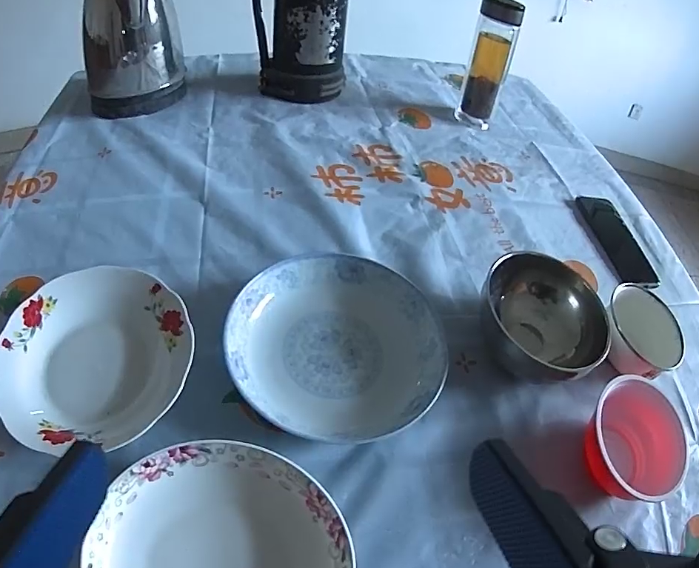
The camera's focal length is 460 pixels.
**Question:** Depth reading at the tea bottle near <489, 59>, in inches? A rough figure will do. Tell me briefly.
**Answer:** Depth: 24 inches.

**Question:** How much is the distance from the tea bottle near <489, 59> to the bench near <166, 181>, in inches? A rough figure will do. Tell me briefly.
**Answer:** My estimate is 20 inches.

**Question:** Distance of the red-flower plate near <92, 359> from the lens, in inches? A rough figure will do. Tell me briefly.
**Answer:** The camera is 13 inches from the red-flower plate near <92, 359>.

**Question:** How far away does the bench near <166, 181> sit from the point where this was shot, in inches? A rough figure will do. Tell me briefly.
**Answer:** Around 20 inches.

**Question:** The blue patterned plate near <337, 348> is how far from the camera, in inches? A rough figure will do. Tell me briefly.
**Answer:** Estimated at 15 inches.

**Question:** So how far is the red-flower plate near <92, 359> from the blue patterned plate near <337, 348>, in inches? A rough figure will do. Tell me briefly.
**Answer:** About 8 inches, straight-line.

